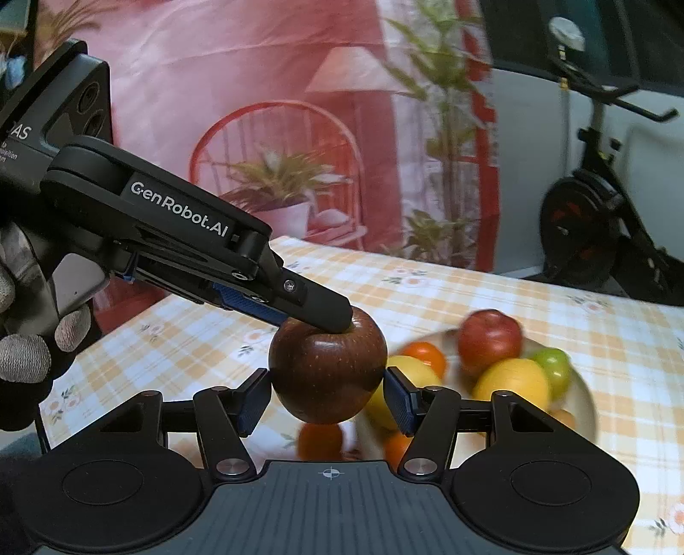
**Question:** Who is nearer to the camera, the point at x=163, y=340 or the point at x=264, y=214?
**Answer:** the point at x=163, y=340

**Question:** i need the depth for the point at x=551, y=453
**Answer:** 5.2 cm

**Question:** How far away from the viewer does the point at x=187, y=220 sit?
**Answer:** 8.6 cm

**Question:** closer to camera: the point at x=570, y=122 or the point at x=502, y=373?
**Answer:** the point at x=502, y=373

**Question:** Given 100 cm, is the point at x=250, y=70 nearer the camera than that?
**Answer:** yes

